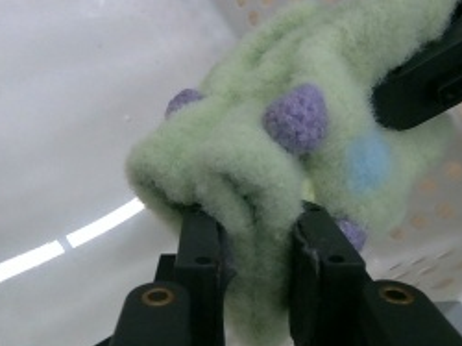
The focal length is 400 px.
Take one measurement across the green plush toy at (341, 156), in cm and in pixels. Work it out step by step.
Actual size ~ 6.8 cm
Endpoints: (233, 50), (402, 216)
Apparent size = sqrt((402 - 233)**2 + (216 - 50)**2) = 237 px
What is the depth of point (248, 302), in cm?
9.7
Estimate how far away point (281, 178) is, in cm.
8.8
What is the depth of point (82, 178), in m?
0.19
